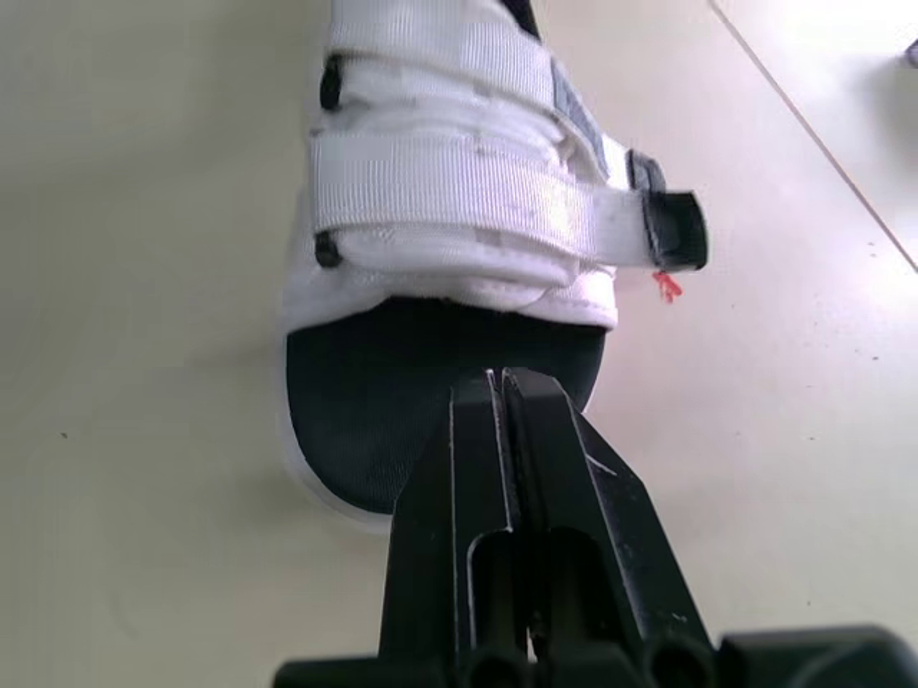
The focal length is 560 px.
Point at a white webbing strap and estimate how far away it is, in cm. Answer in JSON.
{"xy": [409, 182], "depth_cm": 11.3}
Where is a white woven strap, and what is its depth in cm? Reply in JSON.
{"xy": [432, 35], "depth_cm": 12.5}
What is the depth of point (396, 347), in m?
0.133
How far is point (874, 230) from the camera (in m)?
0.284
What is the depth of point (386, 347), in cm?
13.2
